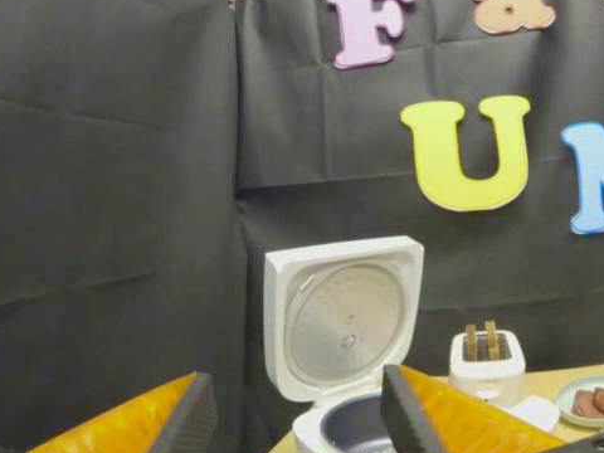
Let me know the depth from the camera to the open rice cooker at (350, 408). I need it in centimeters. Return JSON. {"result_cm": 58.4}
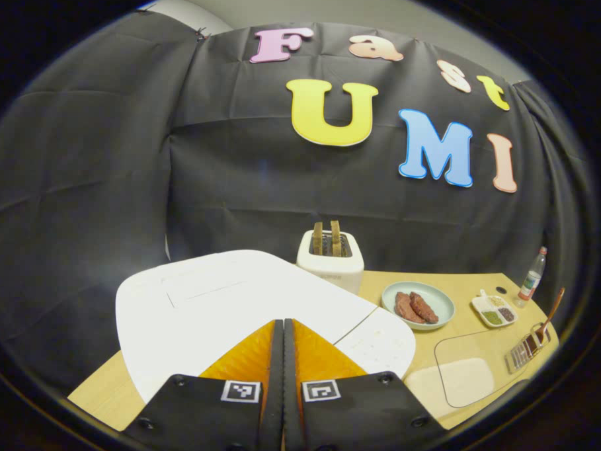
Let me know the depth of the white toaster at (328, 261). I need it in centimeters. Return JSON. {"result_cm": 43.6}
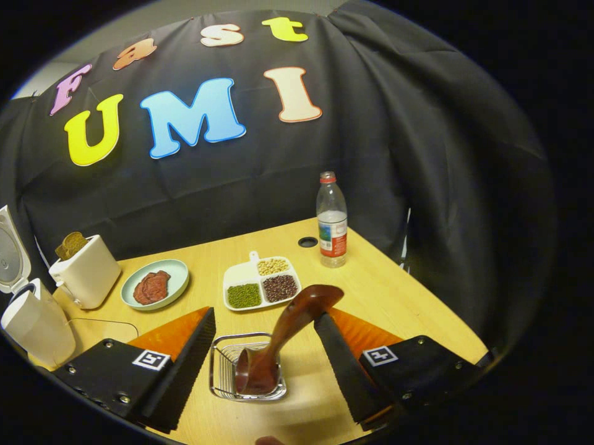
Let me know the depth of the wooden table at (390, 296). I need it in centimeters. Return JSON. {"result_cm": 31.8}
